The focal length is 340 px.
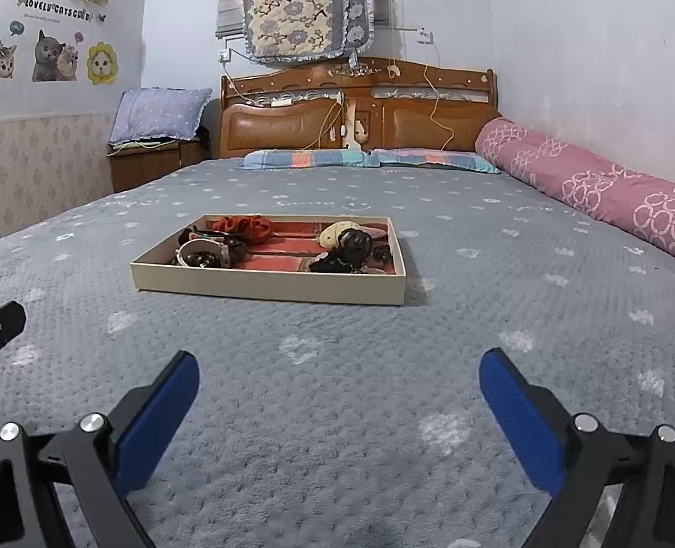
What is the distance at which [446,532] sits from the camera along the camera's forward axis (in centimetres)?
12.7

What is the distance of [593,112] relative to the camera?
92.6 cm

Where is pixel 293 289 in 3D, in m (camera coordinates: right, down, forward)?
(-0.047, 0.016, 0.361)

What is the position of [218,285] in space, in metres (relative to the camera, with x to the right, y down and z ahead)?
(-0.132, 0.014, 0.367)

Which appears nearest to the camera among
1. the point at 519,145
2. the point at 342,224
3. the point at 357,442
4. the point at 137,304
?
the point at 357,442

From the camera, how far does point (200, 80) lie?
1965mm

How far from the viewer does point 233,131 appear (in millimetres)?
1944

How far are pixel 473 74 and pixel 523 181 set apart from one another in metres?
1.066

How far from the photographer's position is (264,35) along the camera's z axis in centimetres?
173.7

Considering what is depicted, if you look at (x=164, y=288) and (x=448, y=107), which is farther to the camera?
(x=448, y=107)

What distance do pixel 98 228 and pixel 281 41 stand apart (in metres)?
1.769

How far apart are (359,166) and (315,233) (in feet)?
3.588

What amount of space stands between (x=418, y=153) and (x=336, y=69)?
821 millimetres

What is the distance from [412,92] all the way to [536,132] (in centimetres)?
84.9

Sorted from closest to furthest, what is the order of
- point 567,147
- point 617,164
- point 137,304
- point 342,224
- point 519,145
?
1. point 137,304
2. point 342,224
3. point 617,164
4. point 567,147
5. point 519,145

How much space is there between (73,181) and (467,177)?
210.8 cm

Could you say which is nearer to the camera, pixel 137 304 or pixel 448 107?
pixel 137 304

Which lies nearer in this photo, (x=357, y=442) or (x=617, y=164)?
(x=357, y=442)

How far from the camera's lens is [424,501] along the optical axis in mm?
147

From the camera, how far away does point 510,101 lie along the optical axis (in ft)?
5.445

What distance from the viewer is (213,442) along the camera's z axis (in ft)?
0.604

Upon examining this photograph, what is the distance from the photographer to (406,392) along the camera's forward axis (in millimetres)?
236

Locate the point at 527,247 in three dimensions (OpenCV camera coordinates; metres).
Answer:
(0.318, -0.041, 0.511)
